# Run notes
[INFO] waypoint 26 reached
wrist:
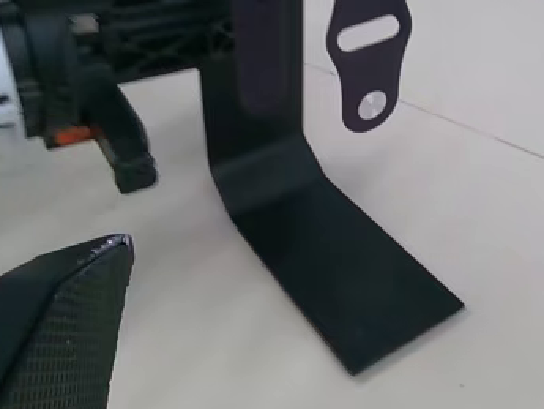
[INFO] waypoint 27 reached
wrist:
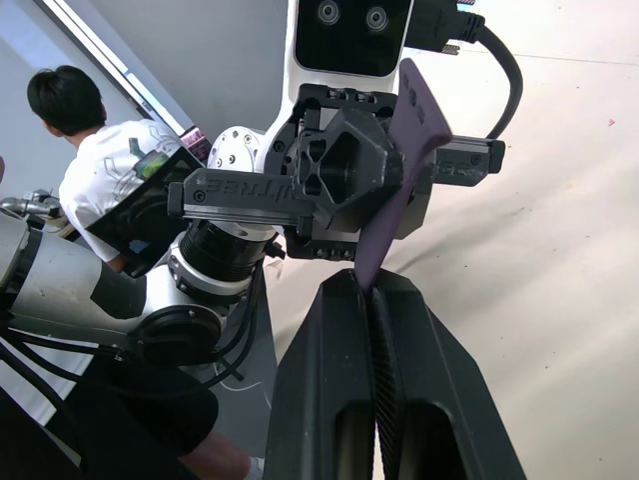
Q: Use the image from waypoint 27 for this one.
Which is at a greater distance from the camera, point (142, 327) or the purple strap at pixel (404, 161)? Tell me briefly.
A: Point (142, 327) is deeper.
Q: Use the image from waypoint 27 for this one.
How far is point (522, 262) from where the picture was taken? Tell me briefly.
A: About 257 millimeters.
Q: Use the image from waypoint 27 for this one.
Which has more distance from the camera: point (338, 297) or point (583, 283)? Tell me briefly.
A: Point (583, 283), it's more distant.
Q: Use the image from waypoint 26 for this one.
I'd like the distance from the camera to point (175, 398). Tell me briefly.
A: 219 millimeters.
